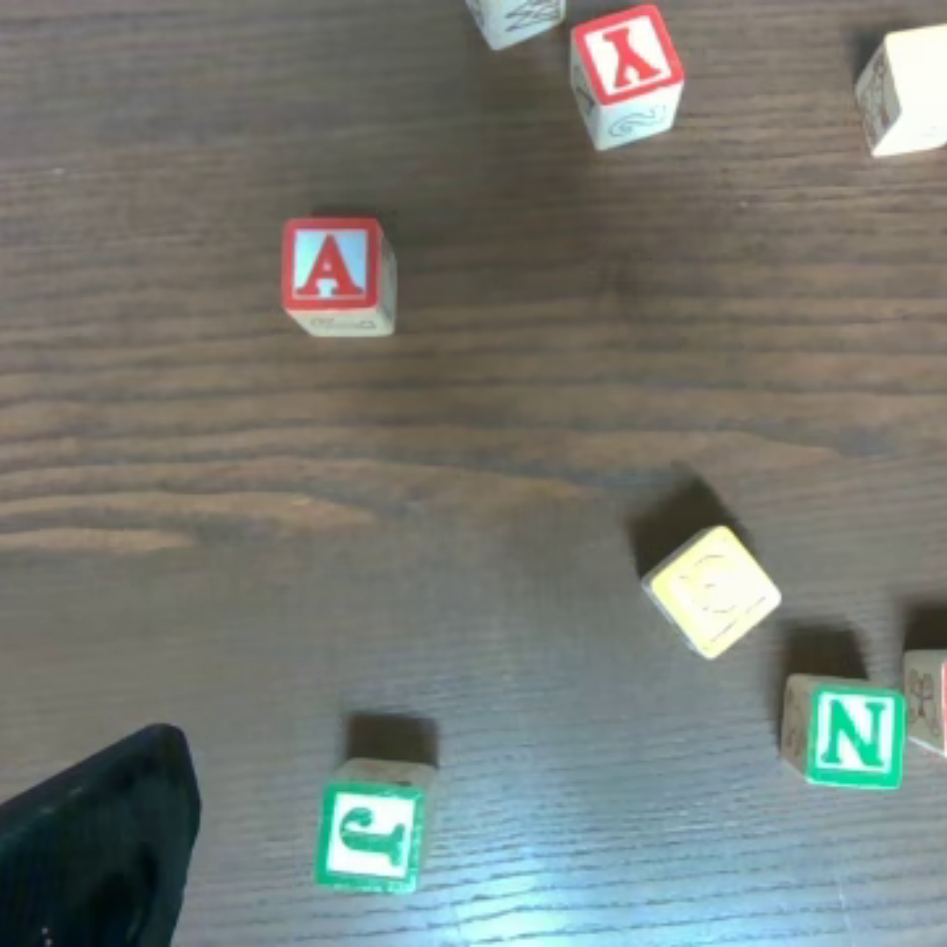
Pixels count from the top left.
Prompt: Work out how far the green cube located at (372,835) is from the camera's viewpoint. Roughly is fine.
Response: 25cm

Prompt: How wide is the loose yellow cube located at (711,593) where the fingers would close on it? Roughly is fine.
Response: 3cm

